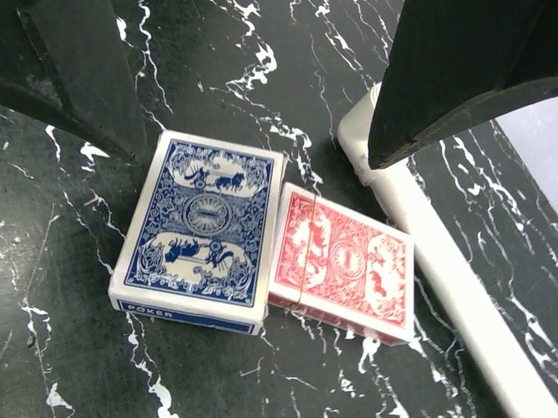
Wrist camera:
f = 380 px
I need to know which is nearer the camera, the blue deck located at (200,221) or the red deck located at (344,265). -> blue deck
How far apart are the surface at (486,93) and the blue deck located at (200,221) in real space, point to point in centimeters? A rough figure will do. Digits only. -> 12
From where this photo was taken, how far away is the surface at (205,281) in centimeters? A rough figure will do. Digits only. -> 16
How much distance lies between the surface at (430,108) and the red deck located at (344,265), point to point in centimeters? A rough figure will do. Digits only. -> 12
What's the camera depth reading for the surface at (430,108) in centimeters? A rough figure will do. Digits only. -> 10
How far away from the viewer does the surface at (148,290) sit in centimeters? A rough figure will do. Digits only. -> 15
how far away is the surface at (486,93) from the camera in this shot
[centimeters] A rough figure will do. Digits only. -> 8
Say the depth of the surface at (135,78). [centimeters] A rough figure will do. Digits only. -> 22
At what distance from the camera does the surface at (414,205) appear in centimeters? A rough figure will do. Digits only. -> 25
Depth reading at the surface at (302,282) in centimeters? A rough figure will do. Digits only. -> 19
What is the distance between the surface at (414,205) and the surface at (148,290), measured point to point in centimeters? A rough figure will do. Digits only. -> 18
